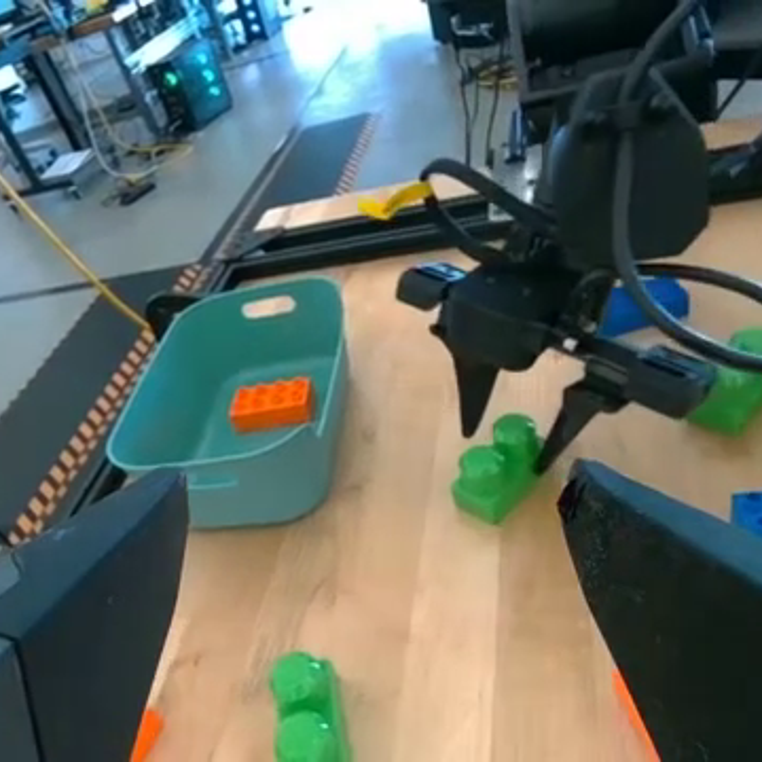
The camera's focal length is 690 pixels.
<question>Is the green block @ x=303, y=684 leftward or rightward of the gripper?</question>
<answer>Horizontally, the green block @ x=303, y=684 is offset from the gripper to the left.</answer>
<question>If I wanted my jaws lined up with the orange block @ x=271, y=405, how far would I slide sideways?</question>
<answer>Lining my fingers up with the orange block @ x=271, y=405 takes a sideways move of 44 mm to the left.</answer>
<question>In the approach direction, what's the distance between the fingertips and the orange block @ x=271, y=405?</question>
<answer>Counting only the direction the gripper points, the orange block @ x=271, y=405 is ahead of the jaw tips by 409 mm.</answer>
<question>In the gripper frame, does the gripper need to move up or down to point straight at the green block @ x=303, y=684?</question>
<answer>In the tool frame, the vertical direction toward the green block @ x=303, y=684 is down.</answer>
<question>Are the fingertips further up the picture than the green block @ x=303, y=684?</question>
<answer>Yes.</answer>
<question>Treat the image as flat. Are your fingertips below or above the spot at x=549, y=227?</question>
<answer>The fingertips appear below the spot at x=549, y=227 in the image.</answer>
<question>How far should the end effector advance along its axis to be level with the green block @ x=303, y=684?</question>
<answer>Only counting the approach direction, the green block @ x=303, y=684 is forward of the fingertip plane by 164 mm.</answer>
